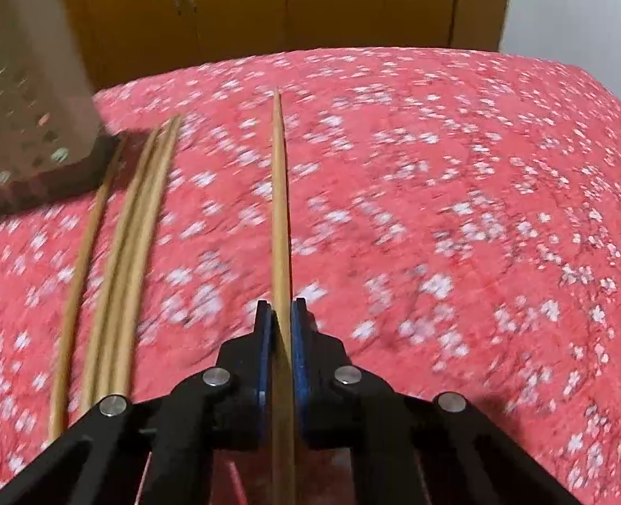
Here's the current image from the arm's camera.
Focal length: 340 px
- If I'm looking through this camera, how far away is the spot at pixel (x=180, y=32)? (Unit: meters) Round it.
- I'd estimate 0.98 meters.
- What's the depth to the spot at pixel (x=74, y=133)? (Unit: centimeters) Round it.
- Roughly 15 centimeters.
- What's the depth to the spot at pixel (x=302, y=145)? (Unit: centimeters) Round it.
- Roughly 19 centimeters.
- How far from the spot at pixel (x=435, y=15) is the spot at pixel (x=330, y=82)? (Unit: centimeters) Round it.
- That's roughly 140 centimeters.
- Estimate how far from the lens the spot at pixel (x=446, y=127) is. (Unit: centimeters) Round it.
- The camera is 21 centimeters from the spot at pixel (x=446, y=127).
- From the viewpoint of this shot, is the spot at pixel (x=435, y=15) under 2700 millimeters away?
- Yes
